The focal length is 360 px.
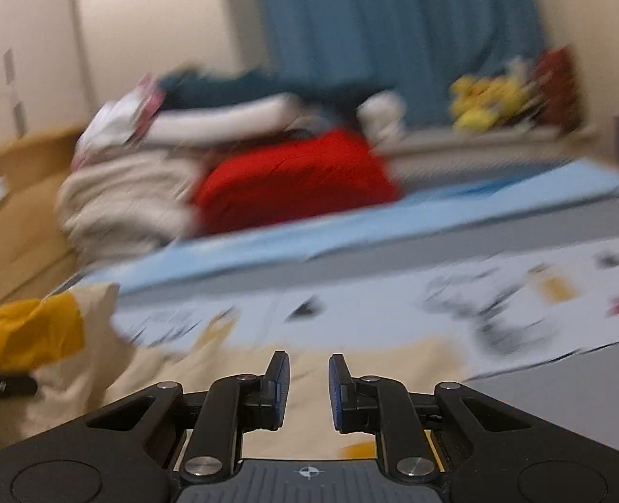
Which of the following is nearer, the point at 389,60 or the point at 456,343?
the point at 456,343

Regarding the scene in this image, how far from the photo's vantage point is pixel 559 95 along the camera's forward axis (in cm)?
114.9

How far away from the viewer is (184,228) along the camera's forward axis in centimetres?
104.9

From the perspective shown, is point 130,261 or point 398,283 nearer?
point 398,283

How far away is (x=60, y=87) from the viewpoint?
4.234ft

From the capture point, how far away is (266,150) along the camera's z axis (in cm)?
106.4

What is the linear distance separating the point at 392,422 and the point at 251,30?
191.9 cm

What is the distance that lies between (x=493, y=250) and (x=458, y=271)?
4.98 inches

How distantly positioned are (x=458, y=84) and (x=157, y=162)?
131.9cm

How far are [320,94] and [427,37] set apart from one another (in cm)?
120.5

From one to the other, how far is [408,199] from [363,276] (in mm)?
450

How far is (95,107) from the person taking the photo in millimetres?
1537

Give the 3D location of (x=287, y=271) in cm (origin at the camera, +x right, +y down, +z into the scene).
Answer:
(-5.2, 4.7, 86.3)

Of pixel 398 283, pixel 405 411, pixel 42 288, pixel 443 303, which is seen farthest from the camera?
pixel 42 288

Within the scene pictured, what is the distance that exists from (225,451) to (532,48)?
2.393m

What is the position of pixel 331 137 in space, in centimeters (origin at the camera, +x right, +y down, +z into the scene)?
(6.8, -35.3, 108.2)

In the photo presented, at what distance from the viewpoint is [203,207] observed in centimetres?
102.6

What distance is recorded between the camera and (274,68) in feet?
6.326

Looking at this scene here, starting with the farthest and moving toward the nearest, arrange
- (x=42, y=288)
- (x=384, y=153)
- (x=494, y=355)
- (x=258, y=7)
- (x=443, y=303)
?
(x=258, y=7) → (x=384, y=153) → (x=42, y=288) → (x=443, y=303) → (x=494, y=355)

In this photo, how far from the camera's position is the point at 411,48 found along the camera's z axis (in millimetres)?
1810

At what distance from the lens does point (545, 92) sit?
1235 millimetres

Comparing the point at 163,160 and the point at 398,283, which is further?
the point at 163,160

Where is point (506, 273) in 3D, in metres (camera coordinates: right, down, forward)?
(0.374, 0.038, 0.614)
